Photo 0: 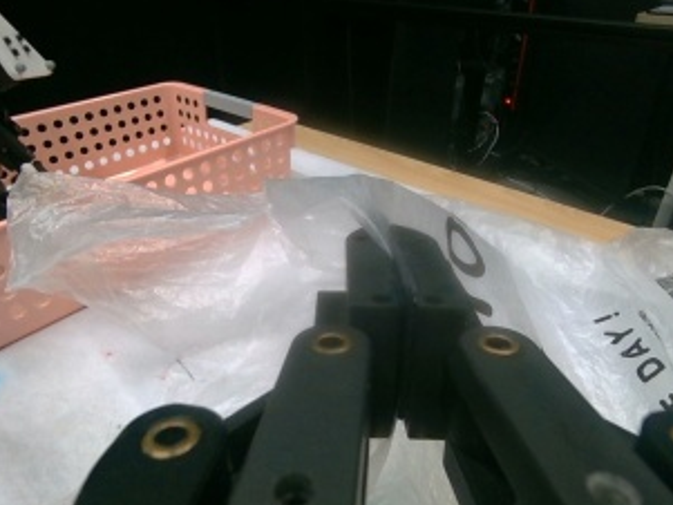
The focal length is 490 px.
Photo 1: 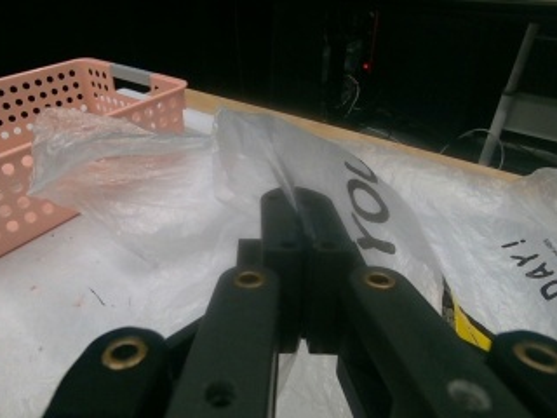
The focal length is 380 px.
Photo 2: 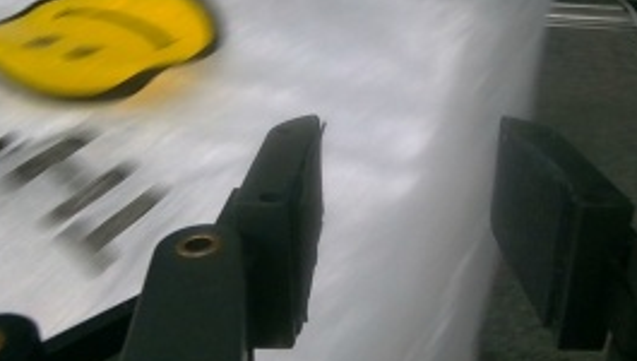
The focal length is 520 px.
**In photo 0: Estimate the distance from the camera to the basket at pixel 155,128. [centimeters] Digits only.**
53.7

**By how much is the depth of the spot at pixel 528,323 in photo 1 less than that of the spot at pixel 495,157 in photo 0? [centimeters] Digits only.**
163.7

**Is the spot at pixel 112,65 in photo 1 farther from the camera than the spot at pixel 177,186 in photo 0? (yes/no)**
yes

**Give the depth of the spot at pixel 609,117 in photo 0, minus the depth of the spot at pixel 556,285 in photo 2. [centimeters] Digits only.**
146.7

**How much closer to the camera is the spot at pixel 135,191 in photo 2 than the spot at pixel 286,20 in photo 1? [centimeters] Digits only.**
123.5

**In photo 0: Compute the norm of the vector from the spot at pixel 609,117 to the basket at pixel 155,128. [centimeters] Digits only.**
150.8

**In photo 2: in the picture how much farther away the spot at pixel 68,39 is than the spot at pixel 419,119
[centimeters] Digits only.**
5.1

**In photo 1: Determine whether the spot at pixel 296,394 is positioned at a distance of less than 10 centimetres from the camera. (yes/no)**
no

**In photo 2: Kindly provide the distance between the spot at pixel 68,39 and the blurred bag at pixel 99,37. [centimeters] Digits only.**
1.4

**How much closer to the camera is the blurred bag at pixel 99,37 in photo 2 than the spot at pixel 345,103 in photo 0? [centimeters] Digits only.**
131.3

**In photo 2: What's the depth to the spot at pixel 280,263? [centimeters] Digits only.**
7.9

